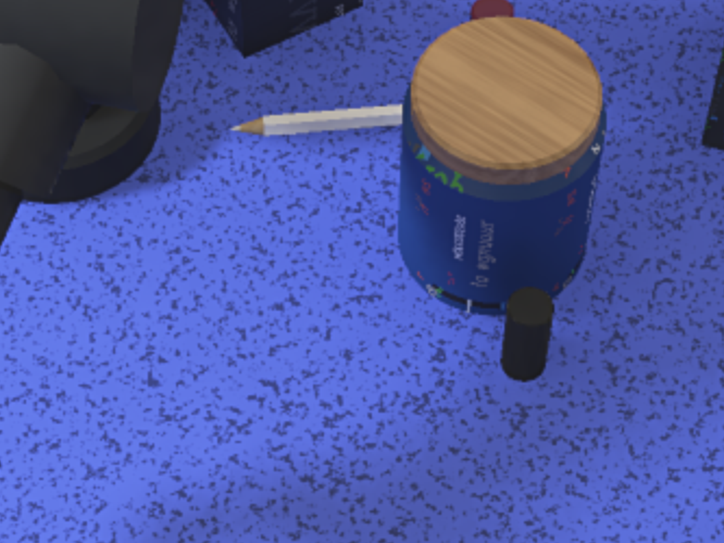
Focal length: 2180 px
Operator: At what distance from the camera does the surface at (616, 44) appear (inches)? A rough figure will do.
Robot: roughly 43 inches
Operator: At what distance from the camera does the pencil at (325, 120) appear (inches)? A rough figure will do.
Robot: roughly 41 inches
Operator: At what distance from the camera does the surface at (416, 528) appear (inches)? A rough figure will do.
Robot: roughly 37 inches
Operator: At what distance from the camera does the surface at (462, 109) appear (inches)? A rough figure will do.
Robot: roughly 36 inches
